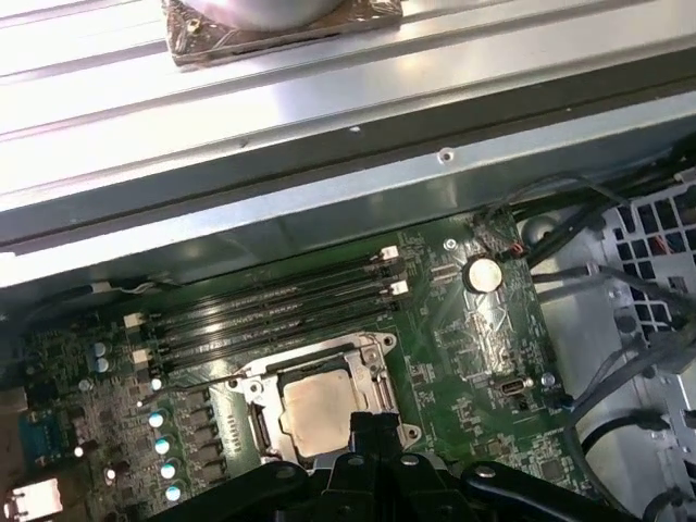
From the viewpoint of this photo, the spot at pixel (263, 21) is 0.28 m away.
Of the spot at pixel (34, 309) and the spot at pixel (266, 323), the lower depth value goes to the spot at pixel (34, 309).
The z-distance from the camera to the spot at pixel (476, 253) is 0.26 m.
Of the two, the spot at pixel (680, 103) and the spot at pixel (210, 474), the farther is the spot at pixel (210, 474).
